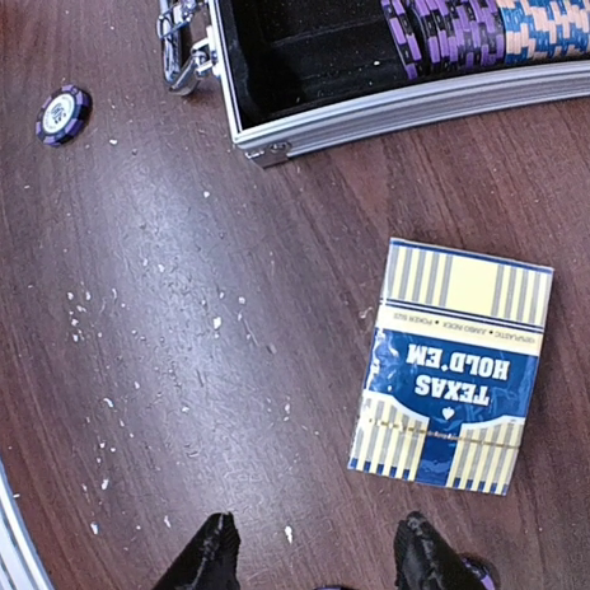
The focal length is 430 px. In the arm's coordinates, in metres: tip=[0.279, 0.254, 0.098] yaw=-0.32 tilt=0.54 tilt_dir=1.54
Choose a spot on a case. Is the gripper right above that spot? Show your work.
Case: at (312, 76)
Where the gripper would land: (345, 462)
Offset right in the image: about -0.011 m
Offset up in the image: about 0.171 m
Image right, in the arm's axes = (cos(yaw), sin(yaw)) = (cos(-0.32), sin(-0.32)) = (0.949, -0.315)
Image up, in the arm's axes = (-sin(yaw), cos(yaw)) = (0.315, 0.949)
Move = offset right * image right + offset up * image up = -0.011 * (0.949, -0.315) + 0.171 * (0.315, 0.949) = (0.043, 0.166) m
New position = tip + move = (0.279, 0.254) + (0.043, 0.166) = (0.322, 0.420) m
Length of the move = sqrt(0.043^2 + 0.166^2) = 0.171 m
Lined up (within 0.02 m)? 0.171 >= 0.02, so no
